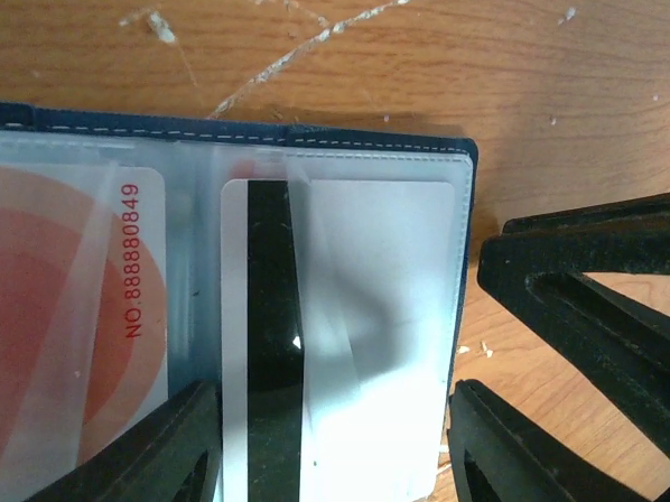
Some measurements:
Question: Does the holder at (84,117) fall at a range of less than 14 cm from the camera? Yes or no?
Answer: yes

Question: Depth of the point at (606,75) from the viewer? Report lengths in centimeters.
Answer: Around 15.2 cm.

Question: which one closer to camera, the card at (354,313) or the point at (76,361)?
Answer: Closer: the point at (76,361)

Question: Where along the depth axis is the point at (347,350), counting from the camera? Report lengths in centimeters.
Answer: Maybe 10.2 cm.

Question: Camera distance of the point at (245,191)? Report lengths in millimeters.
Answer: Somewhere near 84 mm.

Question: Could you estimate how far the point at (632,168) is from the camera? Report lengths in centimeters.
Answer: The camera is 17.4 cm from the point at (632,168).

